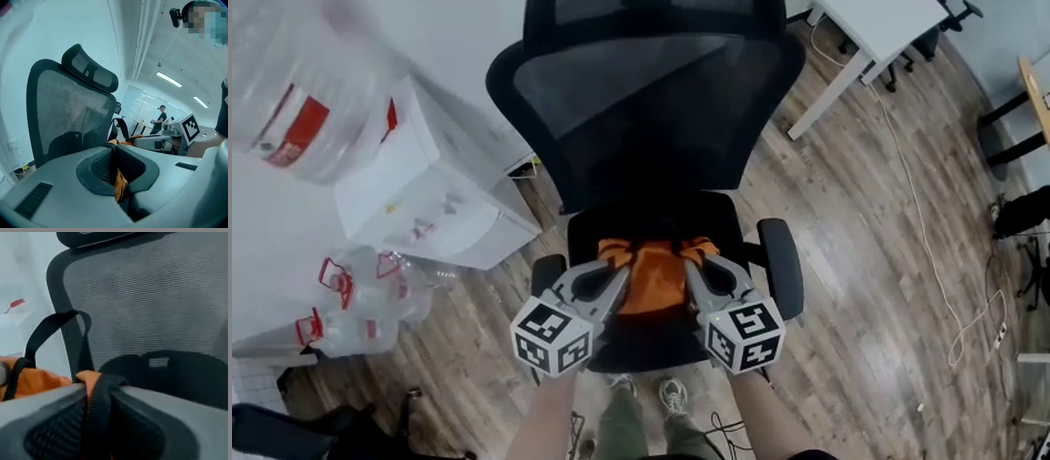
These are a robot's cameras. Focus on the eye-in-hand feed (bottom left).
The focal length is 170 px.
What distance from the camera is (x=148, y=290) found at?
1.111 feet

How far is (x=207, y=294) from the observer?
0.967 ft

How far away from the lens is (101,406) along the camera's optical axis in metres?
0.10

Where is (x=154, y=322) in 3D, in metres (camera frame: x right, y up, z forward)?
(0.084, 0.047, 0.350)

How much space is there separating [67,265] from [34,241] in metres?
0.42

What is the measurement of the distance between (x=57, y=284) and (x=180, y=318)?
32.6 centimetres

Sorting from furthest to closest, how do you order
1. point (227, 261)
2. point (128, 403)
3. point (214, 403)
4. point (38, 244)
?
point (38, 244) > point (214, 403) > point (227, 261) > point (128, 403)

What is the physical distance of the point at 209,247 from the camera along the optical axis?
0.884 ft

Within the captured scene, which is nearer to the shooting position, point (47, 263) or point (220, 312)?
point (220, 312)

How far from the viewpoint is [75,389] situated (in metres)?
0.10

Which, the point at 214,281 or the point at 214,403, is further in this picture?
the point at 214,403

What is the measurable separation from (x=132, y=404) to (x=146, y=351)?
28.9cm

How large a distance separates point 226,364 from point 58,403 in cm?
32.9

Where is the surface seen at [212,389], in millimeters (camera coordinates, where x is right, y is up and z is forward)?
(194, -93, 326)

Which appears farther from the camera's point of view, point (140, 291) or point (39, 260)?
point (39, 260)

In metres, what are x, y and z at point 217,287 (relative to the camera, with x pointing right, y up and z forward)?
(0.200, 0.102, 0.284)

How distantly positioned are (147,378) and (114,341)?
0.365 feet

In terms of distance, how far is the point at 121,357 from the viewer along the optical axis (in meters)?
0.40

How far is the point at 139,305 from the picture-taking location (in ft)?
1.16

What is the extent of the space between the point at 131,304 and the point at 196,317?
0.14 m

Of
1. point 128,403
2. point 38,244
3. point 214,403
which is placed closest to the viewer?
point 128,403

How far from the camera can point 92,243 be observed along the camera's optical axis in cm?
34.5

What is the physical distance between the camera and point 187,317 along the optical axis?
0.32 m
